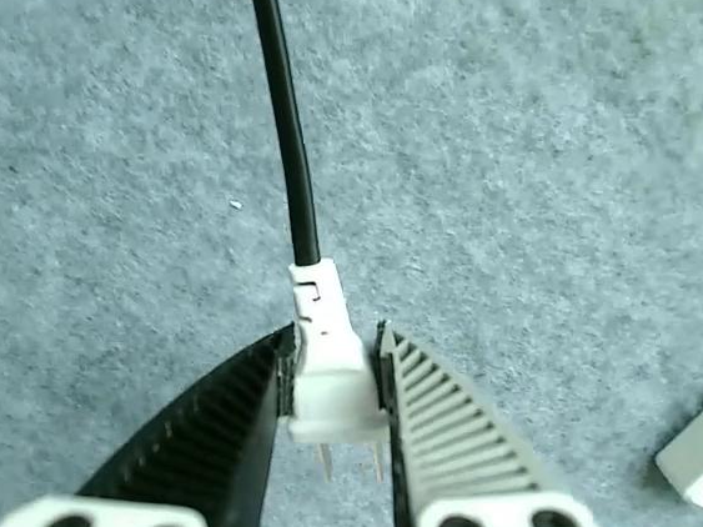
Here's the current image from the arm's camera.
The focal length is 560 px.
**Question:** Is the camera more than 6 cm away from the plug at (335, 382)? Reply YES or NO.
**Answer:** YES.

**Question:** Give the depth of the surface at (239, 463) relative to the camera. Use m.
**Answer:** About 0.088 m.

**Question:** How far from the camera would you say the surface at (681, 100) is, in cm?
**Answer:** About 17.9 cm.

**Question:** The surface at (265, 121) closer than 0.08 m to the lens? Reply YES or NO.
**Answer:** NO.

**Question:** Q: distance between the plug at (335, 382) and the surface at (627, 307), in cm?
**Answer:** About 12.2 cm.

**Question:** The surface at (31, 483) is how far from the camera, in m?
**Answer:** About 0.206 m.

